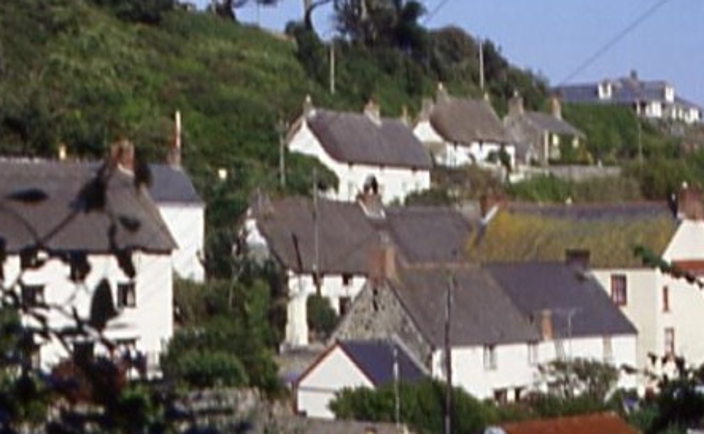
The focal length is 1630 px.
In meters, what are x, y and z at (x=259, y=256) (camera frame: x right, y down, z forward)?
(-0.75, 0.32, 13.33)

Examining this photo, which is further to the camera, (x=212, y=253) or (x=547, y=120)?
(x=547, y=120)

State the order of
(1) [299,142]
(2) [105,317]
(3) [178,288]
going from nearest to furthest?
(2) [105,317], (3) [178,288], (1) [299,142]

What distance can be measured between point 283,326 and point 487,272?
460 centimetres

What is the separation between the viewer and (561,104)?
106ft

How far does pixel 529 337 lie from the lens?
2167 cm

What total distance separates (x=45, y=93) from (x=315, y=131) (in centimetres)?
1615

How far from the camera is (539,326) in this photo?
2165cm

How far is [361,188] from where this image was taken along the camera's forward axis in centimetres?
2939

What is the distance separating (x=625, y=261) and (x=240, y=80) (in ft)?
47.6

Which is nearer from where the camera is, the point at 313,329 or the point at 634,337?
the point at 634,337

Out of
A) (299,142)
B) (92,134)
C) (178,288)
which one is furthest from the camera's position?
(299,142)

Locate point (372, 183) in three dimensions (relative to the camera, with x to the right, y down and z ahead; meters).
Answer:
(0.36, -0.58, 28.16)

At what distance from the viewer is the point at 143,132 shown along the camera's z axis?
59.5 feet

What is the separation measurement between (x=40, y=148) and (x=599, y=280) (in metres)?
7.58

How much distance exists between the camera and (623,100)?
33971mm

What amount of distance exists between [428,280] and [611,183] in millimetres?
3190

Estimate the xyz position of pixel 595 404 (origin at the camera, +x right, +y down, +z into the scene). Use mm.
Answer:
(2797, 2161, 18587)

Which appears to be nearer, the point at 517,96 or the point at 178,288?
the point at 178,288

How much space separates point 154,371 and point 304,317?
1739cm

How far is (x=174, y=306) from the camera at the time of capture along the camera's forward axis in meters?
7.05

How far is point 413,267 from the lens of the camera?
23306mm

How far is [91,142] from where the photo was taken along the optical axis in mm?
11617
